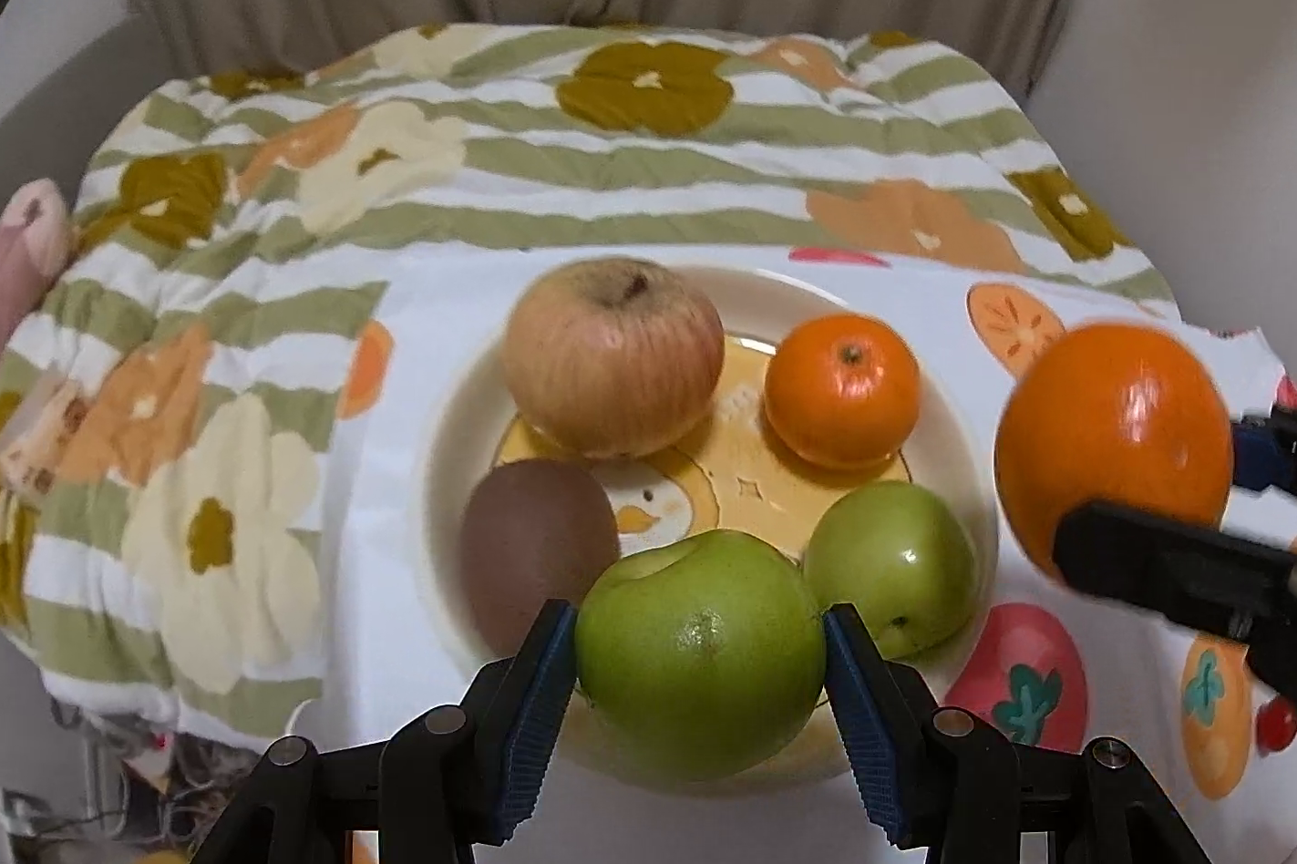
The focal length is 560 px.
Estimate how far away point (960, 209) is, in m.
0.630
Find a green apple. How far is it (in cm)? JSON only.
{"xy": [702, 642], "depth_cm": 9.5}
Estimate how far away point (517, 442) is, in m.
0.204
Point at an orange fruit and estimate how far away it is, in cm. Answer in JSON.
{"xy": [843, 383], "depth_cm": 18.3}
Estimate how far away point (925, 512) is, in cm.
15.8
